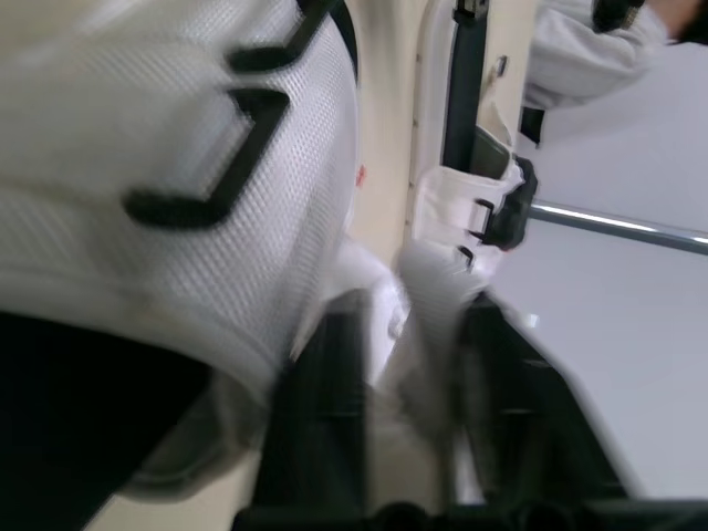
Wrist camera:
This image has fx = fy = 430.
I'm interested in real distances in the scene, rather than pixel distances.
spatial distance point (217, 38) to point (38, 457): 7 cm.
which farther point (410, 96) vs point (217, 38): Point (410, 96).
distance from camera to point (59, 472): 6 cm.
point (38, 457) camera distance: 6 cm.
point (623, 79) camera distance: 82 cm.
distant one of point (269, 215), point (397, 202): Point (397, 202).
